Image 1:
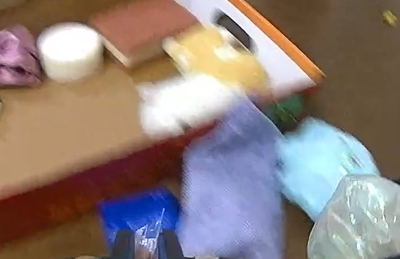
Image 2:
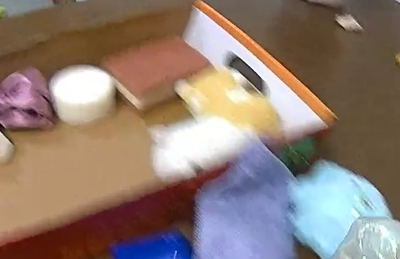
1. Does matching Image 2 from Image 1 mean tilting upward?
yes
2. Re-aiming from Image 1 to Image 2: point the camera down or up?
up
